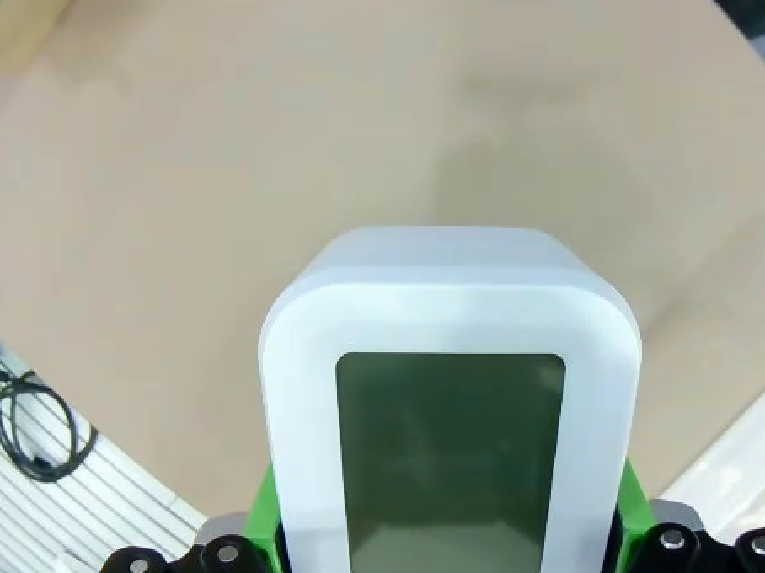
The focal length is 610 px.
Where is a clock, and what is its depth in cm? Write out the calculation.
Position in the image: (450, 444)
Endpoints: (270, 447), (625, 447)
Size in pixels = 625 − 270 = 355 px
Actual size ≈ 6.3 cm
Depth = focal length × actual size / size in pixels = 610 × 6.3 / 355 = 10.8 cm
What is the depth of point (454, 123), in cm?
42.0
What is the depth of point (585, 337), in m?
0.097
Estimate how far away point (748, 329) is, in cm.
46.7
